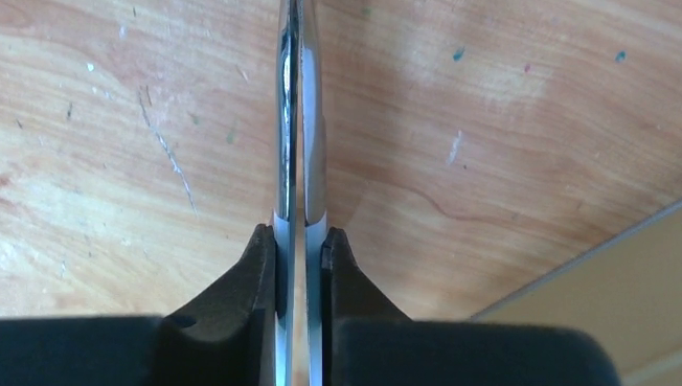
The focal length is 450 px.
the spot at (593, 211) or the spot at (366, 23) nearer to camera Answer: the spot at (366, 23)
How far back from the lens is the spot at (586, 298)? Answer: 146mm
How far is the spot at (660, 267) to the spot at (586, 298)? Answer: 23mm
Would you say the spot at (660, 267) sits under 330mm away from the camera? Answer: yes
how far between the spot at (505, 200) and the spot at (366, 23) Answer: 73mm
